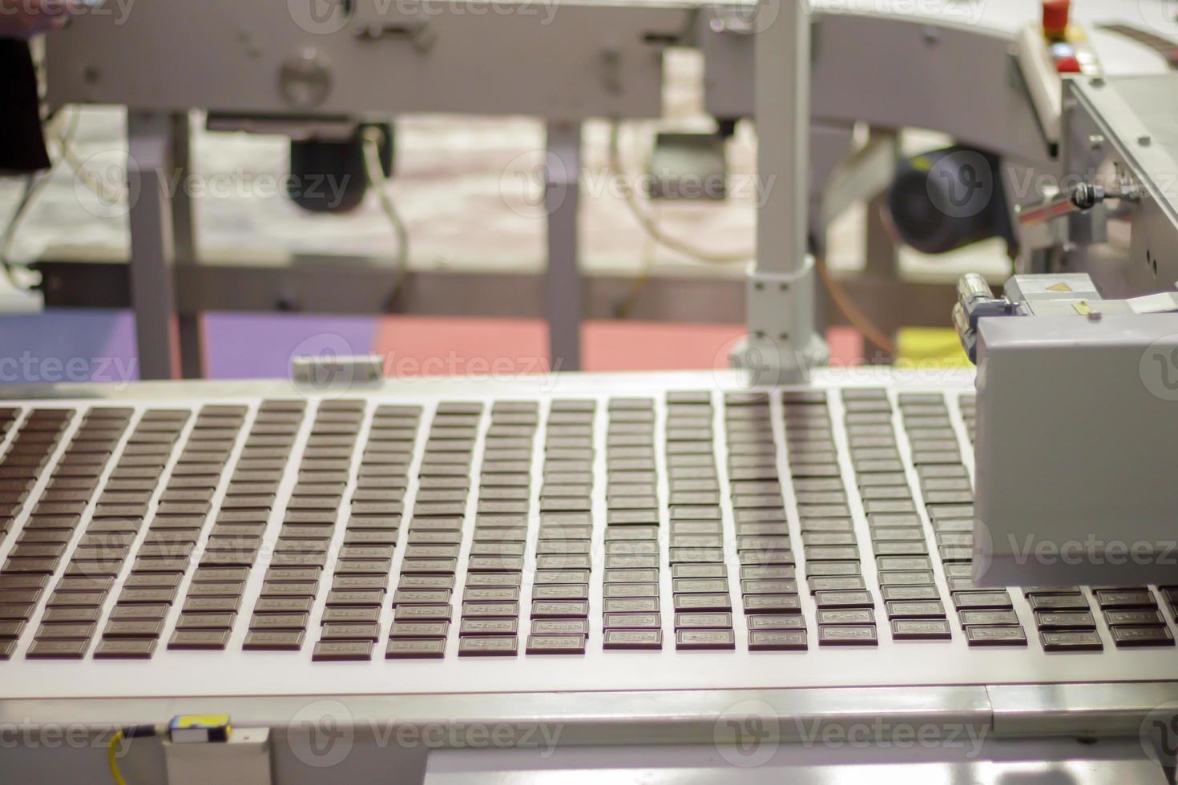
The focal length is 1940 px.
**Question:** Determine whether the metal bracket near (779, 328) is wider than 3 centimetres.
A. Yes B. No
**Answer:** A

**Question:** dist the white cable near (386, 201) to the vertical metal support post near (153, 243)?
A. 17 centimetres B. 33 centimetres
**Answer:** B

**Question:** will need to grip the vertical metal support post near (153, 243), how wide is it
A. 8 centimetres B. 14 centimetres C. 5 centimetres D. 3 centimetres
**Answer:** C

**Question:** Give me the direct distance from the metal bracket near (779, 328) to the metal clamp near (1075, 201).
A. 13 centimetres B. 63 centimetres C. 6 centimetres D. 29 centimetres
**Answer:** D

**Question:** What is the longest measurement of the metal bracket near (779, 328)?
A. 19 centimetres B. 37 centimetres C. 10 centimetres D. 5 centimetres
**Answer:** C

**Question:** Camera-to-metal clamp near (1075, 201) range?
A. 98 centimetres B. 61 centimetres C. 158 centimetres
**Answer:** C

